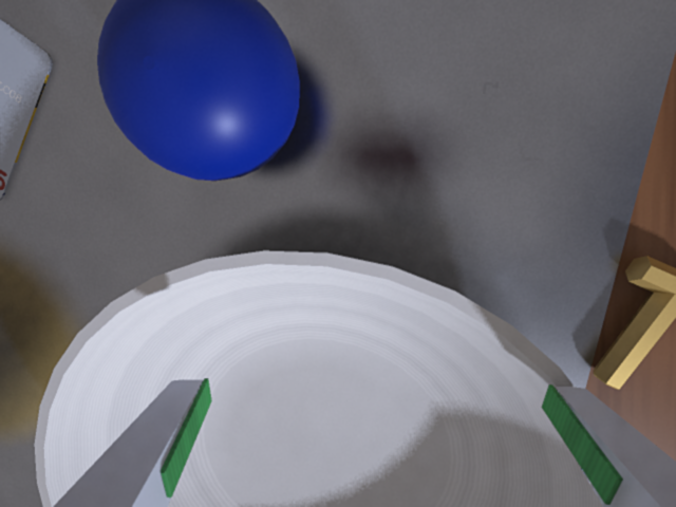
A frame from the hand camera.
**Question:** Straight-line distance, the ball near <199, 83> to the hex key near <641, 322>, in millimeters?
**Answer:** 126 mm or so.

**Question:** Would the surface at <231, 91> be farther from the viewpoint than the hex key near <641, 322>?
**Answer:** No.

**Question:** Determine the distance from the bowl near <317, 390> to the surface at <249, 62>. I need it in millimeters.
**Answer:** Close to 98 mm.

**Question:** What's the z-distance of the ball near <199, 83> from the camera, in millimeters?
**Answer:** The depth is 64 mm.

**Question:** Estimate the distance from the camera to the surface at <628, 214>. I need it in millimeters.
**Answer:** Estimated at 98 mm.

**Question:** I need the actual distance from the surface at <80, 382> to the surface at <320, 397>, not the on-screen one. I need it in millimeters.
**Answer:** That's roughly 70 mm.

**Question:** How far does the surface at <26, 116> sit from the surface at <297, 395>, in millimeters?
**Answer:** approx 125 mm

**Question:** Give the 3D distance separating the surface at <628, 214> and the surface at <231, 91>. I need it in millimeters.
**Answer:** Straight line: 106 mm.

